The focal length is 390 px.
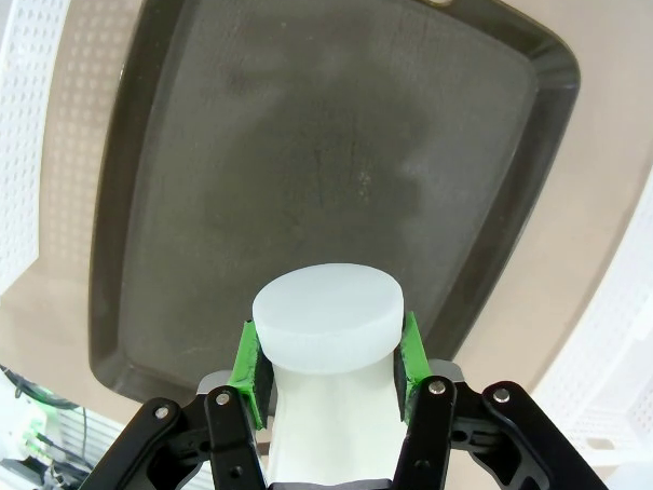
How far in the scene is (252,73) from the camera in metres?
0.23

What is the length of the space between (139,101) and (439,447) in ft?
0.84

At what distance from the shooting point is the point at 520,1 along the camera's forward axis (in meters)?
0.21

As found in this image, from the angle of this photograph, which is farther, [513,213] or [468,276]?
[468,276]

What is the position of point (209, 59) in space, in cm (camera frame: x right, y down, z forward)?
(-7.6, -12.1, 22.9)

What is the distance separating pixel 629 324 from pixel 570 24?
0.765ft

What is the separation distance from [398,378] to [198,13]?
24.2 centimetres

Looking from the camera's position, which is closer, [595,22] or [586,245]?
[595,22]

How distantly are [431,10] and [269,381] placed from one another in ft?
0.77

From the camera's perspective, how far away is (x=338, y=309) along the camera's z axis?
127 mm

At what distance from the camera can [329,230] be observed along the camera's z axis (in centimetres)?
27.3

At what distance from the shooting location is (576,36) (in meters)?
0.22

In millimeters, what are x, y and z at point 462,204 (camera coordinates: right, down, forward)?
(96, -29, 267)

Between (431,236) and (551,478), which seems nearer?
(551,478)

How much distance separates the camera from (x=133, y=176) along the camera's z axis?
0.25 m

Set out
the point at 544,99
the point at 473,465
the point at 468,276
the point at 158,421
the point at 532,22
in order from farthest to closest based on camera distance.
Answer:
1. the point at 473,465
2. the point at 468,276
3. the point at 544,99
4. the point at 532,22
5. the point at 158,421

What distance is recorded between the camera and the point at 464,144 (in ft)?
0.82

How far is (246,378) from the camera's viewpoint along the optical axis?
112mm

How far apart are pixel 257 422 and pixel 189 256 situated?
0.648ft

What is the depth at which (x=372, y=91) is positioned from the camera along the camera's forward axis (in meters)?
0.24

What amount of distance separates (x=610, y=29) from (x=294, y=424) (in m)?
0.34

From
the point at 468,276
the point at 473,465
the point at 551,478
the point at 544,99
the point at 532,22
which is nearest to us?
the point at 551,478

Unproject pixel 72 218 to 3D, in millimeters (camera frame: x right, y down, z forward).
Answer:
(-203, -22, 269)
